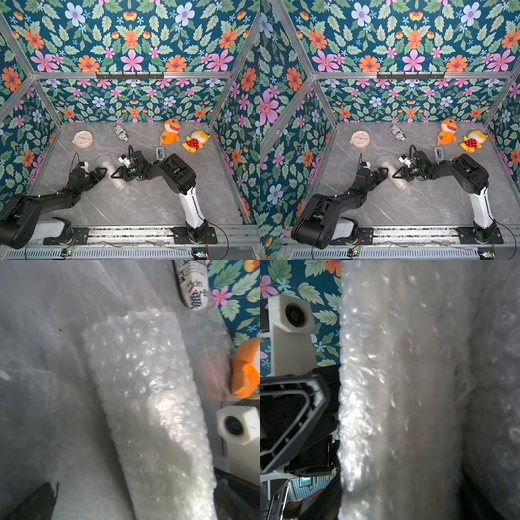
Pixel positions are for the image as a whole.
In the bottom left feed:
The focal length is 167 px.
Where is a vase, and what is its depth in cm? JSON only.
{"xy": [167, 414], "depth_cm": 10.3}
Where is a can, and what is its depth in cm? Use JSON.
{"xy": [189, 276], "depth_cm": 25.5}
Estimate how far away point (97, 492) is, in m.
0.12
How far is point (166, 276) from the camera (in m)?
0.25
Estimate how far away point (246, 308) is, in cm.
49.7
